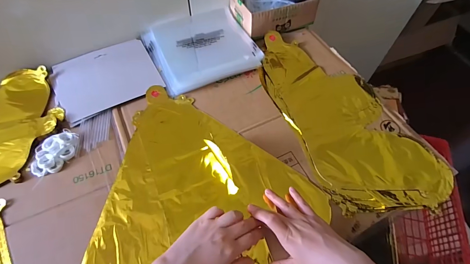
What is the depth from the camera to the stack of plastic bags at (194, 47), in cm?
60.6
